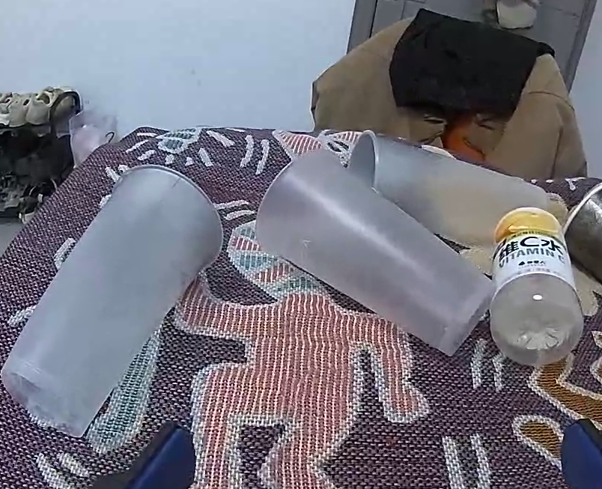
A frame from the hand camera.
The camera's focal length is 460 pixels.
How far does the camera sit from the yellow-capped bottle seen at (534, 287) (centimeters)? Looks like 26.0 cm.
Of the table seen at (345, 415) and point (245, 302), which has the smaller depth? I'd say the table seen at (345, 415).
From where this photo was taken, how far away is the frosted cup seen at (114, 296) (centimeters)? 23.6 cm.
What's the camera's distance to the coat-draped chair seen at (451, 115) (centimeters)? Roughly 91.9 cm.
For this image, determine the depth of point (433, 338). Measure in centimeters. I'd say 27.2 cm.
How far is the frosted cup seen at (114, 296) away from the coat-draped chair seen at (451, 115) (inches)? Around 33.7 in, point to point.
